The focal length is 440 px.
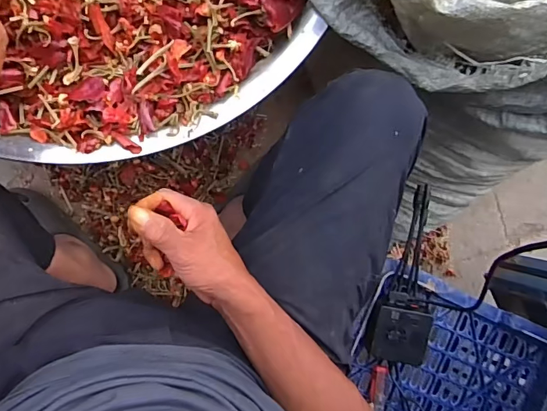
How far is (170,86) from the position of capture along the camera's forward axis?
443mm

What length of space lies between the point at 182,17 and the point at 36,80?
0.518ft

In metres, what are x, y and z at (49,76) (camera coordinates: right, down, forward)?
(-0.226, -0.129, 0.429)

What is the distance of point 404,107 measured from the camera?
1.423 ft

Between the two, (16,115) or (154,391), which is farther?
(16,115)

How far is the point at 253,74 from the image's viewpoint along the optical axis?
1.596ft

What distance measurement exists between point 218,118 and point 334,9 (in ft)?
0.55

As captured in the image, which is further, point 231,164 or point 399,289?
point 231,164

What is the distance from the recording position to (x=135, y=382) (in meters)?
0.34

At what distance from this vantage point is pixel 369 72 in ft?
1.46

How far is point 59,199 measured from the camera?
791 mm

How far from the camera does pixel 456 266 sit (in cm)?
99.8

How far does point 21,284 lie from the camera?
43.8 cm

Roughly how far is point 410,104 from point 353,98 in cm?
5.6

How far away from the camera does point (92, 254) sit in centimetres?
72.1

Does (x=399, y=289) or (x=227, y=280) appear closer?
(x=227, y=280)

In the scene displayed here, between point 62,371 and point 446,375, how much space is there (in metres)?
0.58

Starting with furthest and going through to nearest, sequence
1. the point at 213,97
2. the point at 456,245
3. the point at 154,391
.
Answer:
the point at 456,245
the point at 213,97
the point at 154,391

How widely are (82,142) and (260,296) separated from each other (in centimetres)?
23.8

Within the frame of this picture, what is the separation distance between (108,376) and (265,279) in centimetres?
17.9

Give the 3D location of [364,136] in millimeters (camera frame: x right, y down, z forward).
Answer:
(86, -65, 427)

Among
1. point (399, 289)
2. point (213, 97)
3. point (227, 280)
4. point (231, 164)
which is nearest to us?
point (227, 280)

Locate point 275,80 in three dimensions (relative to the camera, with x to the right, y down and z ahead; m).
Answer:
(0.001, -0.135, 0.480)
